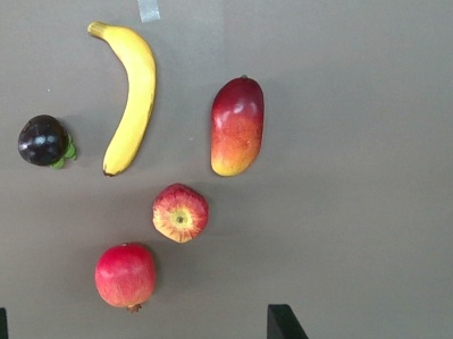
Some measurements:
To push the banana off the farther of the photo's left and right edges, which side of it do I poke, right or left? left
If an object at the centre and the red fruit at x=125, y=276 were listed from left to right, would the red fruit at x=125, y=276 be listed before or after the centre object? before
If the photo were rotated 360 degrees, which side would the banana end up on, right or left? left
